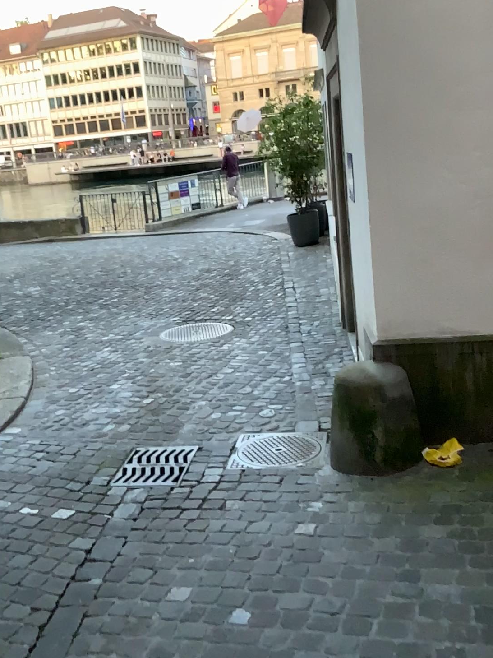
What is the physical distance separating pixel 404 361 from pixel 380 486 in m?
0.67

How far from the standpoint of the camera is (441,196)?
341cm

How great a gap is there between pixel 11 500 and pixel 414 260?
230cm

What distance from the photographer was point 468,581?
250cm

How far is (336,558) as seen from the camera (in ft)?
9.07

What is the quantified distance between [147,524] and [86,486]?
1.94ft

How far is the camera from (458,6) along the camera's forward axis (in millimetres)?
3160

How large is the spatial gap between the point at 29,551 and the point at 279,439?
162 centimetres

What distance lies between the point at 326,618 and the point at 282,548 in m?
0.52

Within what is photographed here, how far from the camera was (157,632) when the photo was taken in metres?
2.44

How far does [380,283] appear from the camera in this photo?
3.56m

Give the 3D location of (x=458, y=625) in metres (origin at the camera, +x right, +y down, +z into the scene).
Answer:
(0.65, 0.90, 2.28)

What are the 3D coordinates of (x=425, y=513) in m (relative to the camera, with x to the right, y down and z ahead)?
(0.73, 0.75, 3.01)

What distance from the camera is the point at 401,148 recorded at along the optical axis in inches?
133

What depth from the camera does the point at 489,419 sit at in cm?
364

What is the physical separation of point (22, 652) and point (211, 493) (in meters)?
1.29

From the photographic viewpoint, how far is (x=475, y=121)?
130 inches

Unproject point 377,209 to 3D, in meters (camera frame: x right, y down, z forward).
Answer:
(0.63, -0.57, 3.46)
